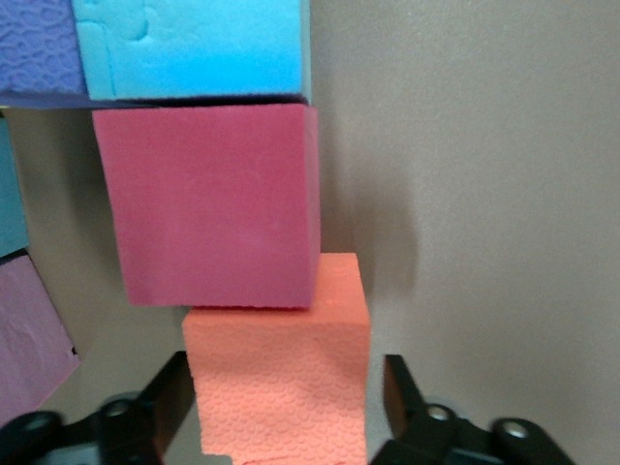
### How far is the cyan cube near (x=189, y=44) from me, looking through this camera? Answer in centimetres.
I'd say 9.5 cm.

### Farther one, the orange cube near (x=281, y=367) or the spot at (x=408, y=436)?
The orange cube near (x=281, y=367) is further.

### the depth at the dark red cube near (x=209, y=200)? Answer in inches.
4.1 in.

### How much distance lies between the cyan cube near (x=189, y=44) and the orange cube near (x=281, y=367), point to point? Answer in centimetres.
Just about 9.6 cm.

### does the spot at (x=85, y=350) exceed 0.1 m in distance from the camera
yes

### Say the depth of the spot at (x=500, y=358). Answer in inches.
It's 7.2 in away.

